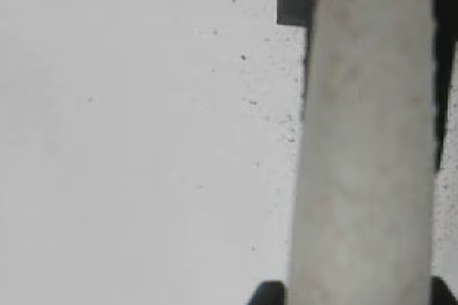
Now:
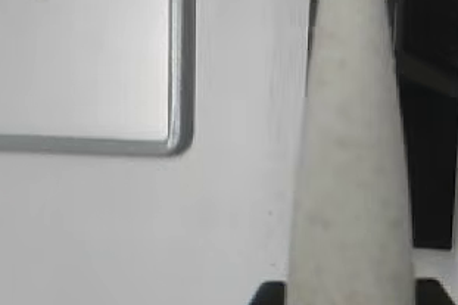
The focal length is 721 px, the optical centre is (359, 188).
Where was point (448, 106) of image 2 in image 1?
out of view
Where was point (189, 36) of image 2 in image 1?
out of view
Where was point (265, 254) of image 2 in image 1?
[240, 47]
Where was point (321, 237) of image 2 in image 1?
moved
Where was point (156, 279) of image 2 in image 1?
[64, 81]
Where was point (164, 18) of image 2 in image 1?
out of view
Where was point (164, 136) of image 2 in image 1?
out of view
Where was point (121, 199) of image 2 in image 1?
out of view
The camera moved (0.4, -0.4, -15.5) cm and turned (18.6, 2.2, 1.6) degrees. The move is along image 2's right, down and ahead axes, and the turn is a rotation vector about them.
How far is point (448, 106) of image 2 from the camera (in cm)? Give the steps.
In image 1: out of view, so can't triangulate
Depth ≈ 35.9 cm
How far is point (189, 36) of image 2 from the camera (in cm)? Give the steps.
In image 1: out of view, so can't triangulate
Depth ≈ 36.8 cm
